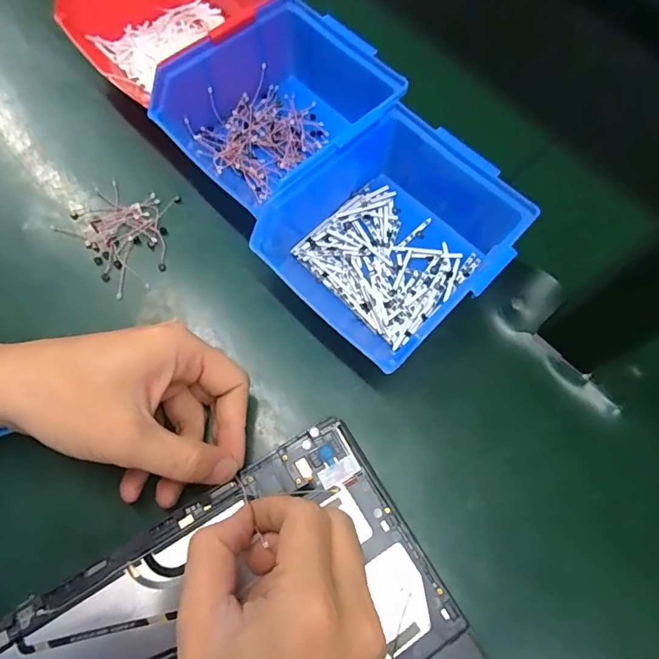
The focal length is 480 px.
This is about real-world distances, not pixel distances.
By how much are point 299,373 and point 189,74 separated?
0.218m

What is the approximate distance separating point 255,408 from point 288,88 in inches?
10.24

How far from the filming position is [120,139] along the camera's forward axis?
14.61 inches

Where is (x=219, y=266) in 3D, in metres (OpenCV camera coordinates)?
(-0.077, -0.044, 0.335)

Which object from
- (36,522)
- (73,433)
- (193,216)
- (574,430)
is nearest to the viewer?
(73,433)

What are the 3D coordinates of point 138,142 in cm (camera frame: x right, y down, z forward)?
(-14.8, -14.5, 37.0)

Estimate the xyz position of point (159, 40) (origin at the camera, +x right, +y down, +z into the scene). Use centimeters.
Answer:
(-13.6, -23.1, 38.1)

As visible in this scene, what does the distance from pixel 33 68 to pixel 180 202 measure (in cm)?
18.6

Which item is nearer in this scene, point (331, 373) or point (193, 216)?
point (331, 373)

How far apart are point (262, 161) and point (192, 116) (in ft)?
0.192

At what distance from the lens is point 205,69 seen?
33.2 cm

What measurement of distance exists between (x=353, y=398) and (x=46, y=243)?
237 mm

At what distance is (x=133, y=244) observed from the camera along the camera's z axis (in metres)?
0.335

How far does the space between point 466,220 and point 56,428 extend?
0.917 feet

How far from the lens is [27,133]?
0.365m

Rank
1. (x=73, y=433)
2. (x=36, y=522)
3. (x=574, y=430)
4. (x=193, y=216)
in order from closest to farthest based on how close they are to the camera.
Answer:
(x=73, y=433)
(x=36, y=522)
(x=574, y=430)
(x=193, y=216)

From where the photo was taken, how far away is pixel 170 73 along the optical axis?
31.8cm

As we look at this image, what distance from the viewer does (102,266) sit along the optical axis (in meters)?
0.329

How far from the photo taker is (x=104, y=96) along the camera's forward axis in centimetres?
38.1

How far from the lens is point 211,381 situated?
25.8 centimetres

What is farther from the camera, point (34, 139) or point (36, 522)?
point (34, 139)

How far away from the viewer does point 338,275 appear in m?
0.333

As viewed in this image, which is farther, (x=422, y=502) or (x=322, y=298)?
(x=322, y=298)
